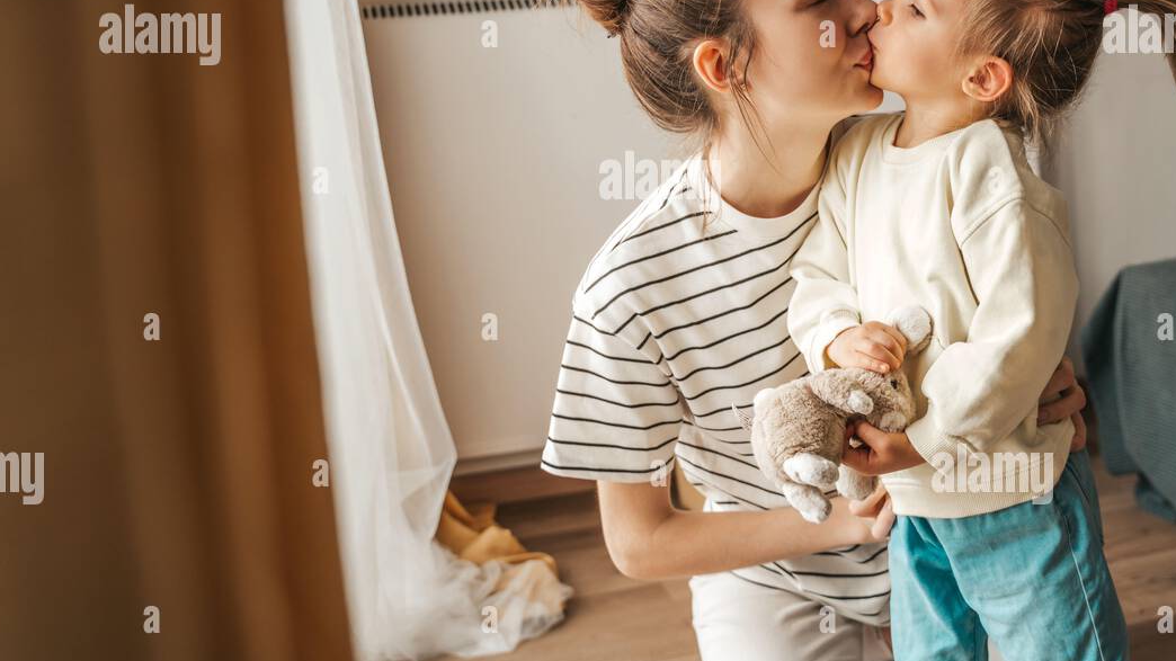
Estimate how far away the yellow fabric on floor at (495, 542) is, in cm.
158.0
